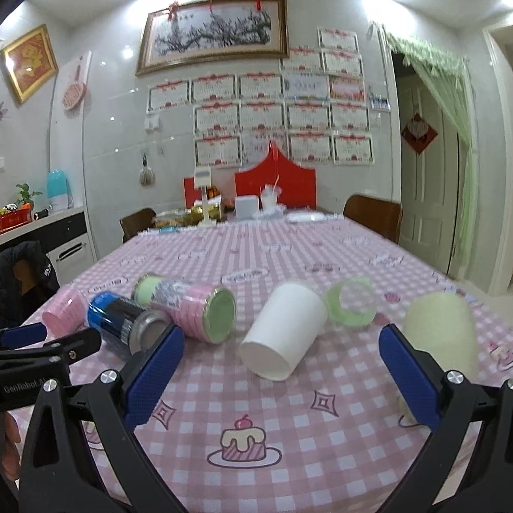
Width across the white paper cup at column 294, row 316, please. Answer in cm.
Probably around 5.7 cm.
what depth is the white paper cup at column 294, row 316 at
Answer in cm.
The camera is 22.0 cm from the white paper cup at column 294, row 316.
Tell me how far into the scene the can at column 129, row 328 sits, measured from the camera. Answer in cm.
Roughly 19.6 cm.
